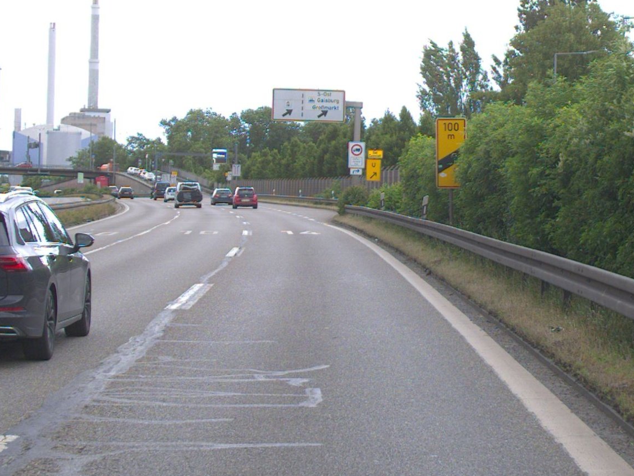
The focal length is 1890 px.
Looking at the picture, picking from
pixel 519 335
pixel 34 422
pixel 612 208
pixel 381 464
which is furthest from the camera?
pixel 612 208

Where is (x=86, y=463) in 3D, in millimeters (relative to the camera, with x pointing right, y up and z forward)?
(-1273, -1239, 10542)

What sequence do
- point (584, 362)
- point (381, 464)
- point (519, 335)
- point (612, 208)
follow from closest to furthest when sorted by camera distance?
point (381, 464) < point (584, 362) < point (519, 335) < point (612, 208)

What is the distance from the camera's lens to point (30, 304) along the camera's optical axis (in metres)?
15.0

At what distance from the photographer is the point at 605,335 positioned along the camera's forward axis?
16561mm

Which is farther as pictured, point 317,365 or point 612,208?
point 612,208

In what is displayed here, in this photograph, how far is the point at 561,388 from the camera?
14.7 meters

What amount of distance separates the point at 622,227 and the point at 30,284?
736cm

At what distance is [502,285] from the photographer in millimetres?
25805

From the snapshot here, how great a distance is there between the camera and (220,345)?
18.5 metres

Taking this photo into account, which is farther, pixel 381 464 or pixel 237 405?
pixel 237 405

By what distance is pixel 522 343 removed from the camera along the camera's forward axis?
18759 millimetres

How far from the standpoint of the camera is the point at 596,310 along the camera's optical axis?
18339mm

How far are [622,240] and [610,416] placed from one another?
7455 mm

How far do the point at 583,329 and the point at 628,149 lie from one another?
334 centimetres

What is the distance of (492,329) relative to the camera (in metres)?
20.5

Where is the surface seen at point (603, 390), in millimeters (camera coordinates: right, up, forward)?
(2047, -1077, 13478)

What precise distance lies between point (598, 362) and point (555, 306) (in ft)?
20.7

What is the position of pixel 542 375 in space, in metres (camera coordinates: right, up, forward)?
(1.86, -1.13, 15.56)

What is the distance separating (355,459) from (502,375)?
16.6ft

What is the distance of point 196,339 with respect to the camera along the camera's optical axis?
1915cm

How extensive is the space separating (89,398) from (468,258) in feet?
68.1

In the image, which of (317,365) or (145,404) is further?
(317,365)
